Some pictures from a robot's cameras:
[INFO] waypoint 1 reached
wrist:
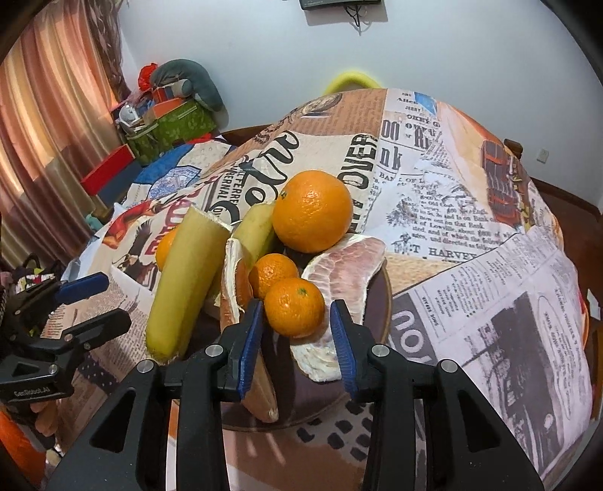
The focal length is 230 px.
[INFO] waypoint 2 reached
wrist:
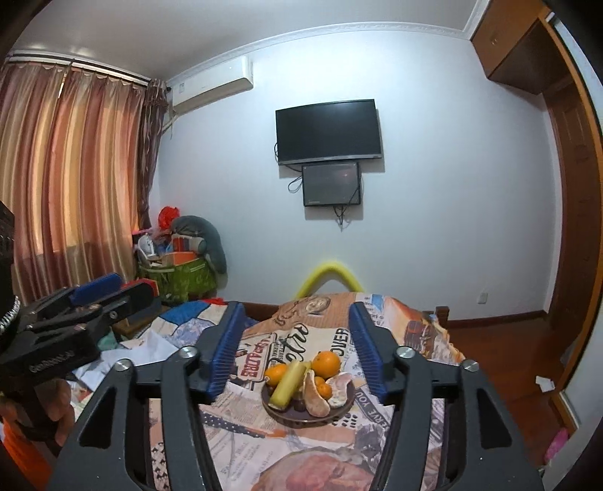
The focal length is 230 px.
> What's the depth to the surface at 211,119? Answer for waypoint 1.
It's about 55.8 in away.
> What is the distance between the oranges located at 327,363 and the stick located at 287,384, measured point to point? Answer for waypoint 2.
Estimated: 4.3 in.
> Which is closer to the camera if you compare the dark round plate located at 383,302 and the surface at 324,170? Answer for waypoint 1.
That would be the dark round plate located at 383,302.
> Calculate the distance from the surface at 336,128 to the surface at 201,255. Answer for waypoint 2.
About 56.1 in, straight-line.
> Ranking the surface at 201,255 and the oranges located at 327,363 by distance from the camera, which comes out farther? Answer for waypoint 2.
The more distant is the surface at 201,255.
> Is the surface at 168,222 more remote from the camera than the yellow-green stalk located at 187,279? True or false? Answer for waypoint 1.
true
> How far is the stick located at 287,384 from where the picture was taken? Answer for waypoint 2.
About 15.6 in.
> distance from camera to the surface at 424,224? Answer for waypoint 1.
That's 8.1 in.
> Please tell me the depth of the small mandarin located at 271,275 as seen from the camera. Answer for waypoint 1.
Somewhere near 5.7 in.
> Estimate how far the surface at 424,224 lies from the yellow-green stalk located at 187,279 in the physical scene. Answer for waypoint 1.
About 8.3 in apart.
